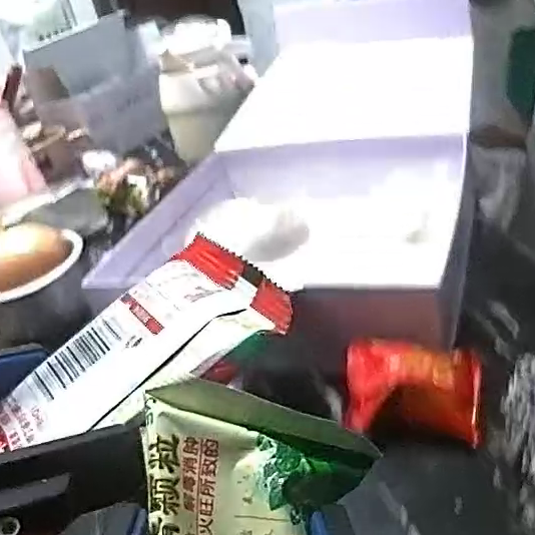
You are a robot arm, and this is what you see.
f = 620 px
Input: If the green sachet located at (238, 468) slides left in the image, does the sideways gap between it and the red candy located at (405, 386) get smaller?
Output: No.
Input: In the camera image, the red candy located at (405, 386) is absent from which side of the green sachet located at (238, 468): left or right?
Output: Left.
